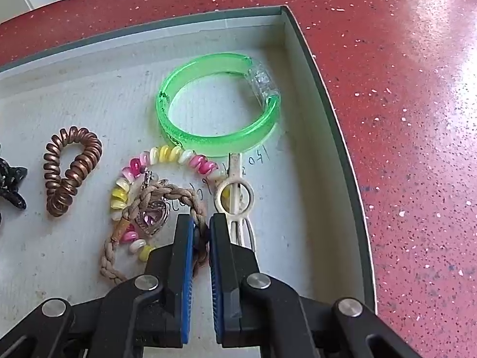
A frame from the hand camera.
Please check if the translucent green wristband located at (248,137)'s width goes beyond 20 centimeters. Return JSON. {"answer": false}
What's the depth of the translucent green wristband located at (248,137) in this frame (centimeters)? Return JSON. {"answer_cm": 15.5}
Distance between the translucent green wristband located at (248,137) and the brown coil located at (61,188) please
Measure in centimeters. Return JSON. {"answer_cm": 10.3}
